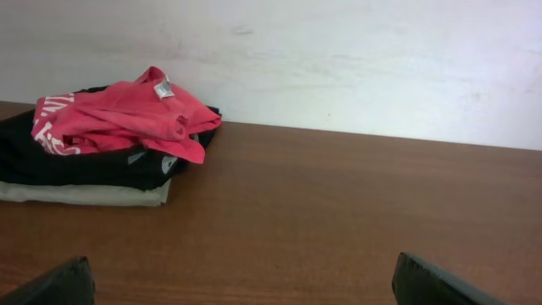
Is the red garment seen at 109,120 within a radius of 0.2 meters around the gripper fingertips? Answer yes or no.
No
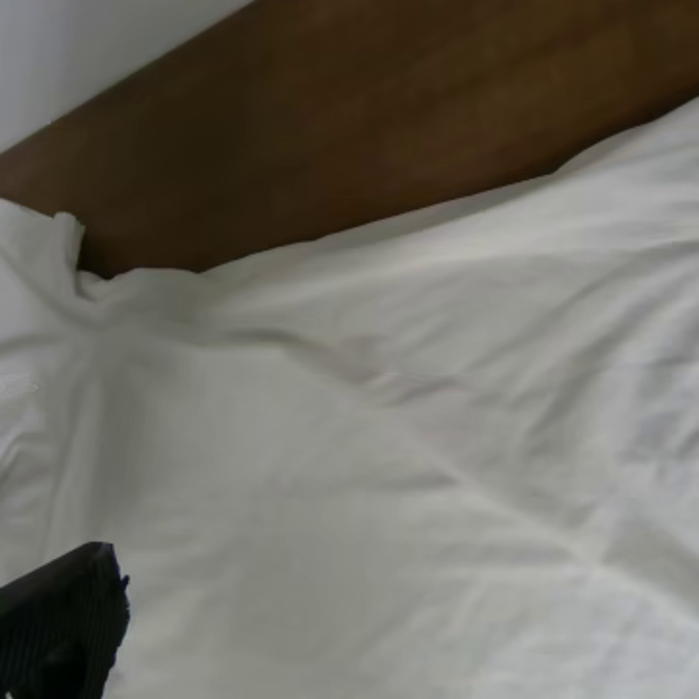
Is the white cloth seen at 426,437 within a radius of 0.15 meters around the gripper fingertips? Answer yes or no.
No
